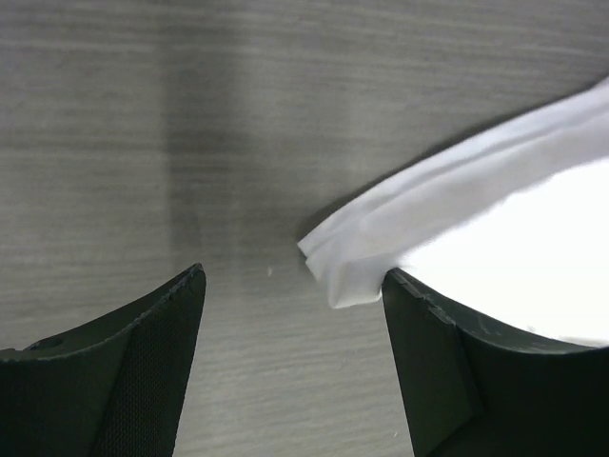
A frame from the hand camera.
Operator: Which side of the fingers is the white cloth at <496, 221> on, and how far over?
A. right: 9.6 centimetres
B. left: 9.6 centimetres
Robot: A
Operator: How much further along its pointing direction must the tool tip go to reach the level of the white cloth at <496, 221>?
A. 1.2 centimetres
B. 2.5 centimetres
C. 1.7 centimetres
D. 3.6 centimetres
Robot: D
